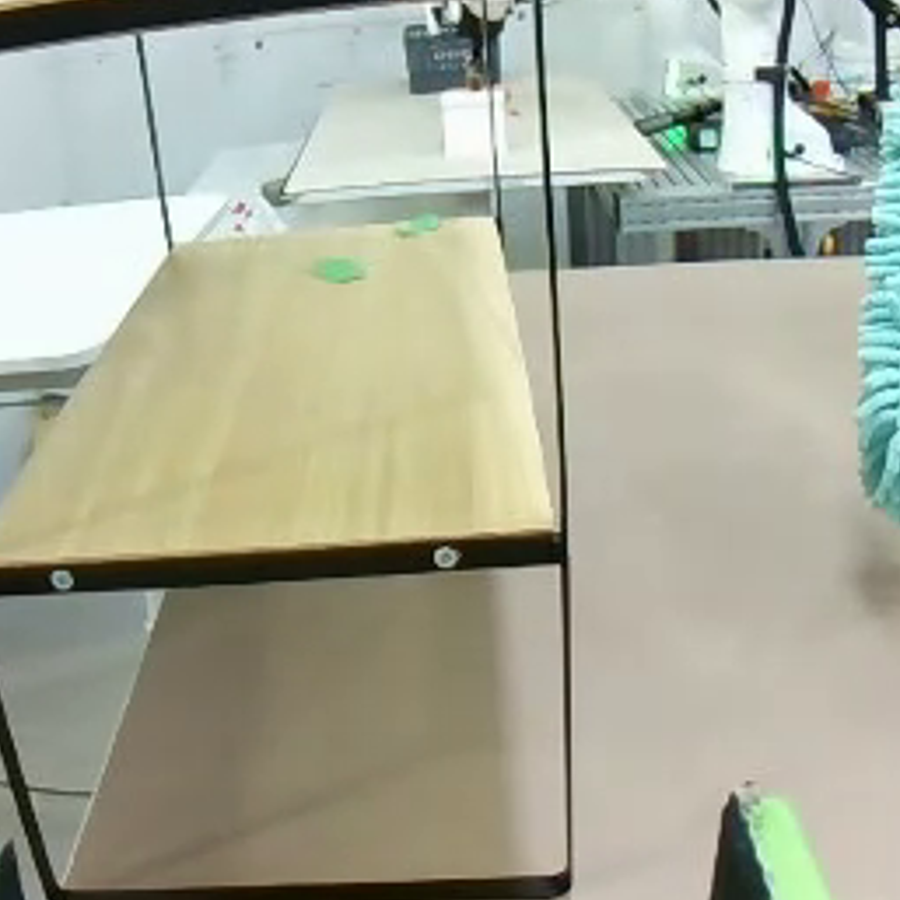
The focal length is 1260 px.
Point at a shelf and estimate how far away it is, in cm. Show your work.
Location: (271, 400)
Endpoints: (49, 421), (527, 378)
Size in pixels = √((527 - 49)² + (421 - 378)²) = 480 px
Physical size ≈ 19.8 cm
Distance from the camera = focal length × physical size / size in pixels = 1260 × 19.8 / 480 = 52.0 cm
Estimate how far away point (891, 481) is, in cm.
56.3
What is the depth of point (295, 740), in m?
0.577
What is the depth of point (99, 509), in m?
0.442
